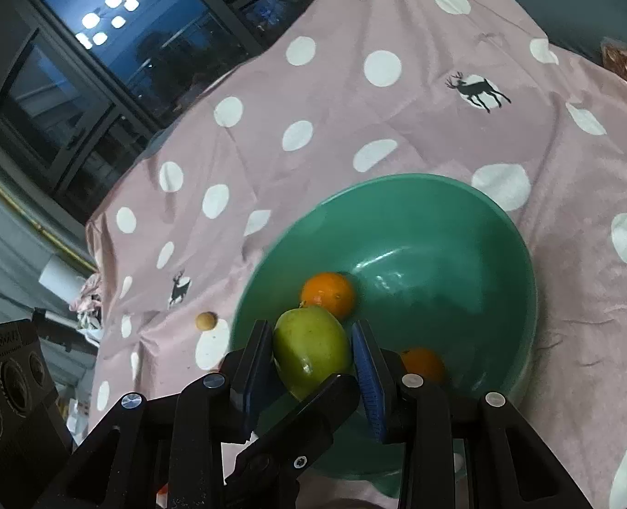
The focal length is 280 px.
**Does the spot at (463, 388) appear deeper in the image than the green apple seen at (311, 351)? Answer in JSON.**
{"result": true}

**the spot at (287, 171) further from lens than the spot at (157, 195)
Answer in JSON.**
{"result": false}

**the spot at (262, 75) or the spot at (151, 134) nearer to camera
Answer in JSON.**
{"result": "spot at (262, 75)"}

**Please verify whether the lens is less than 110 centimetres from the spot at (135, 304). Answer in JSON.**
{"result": true}

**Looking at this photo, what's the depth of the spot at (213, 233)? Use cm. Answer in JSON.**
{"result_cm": 50.2}

